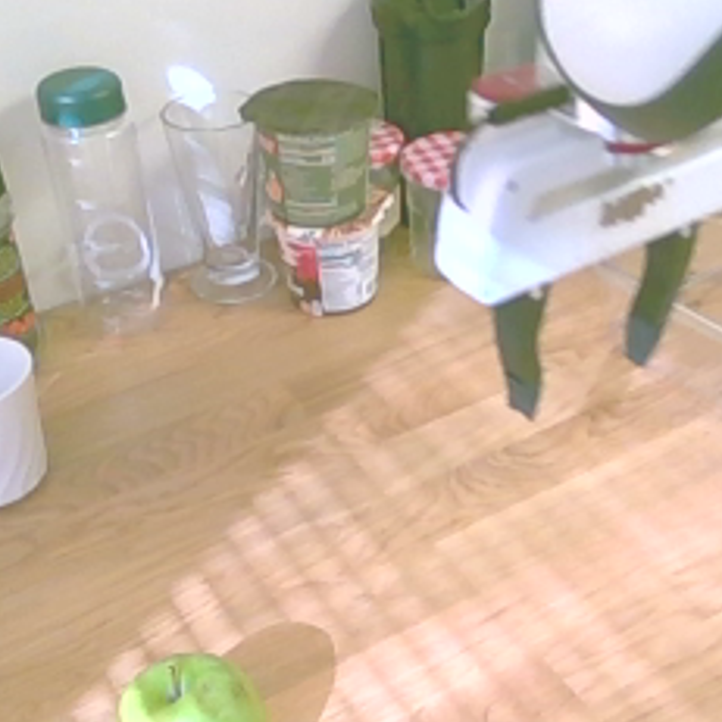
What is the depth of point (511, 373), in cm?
66.1
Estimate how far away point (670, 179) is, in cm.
62.4
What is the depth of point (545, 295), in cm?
62.3
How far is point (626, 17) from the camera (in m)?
0.41
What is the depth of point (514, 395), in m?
0.67
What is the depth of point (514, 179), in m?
0.56
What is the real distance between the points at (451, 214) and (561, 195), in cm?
5.5
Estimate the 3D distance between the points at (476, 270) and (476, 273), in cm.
0.2
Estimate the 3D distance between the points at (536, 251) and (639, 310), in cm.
13.1
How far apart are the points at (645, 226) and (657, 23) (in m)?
0.23
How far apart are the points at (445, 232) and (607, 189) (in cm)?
8.7
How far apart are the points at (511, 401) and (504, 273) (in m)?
0.11
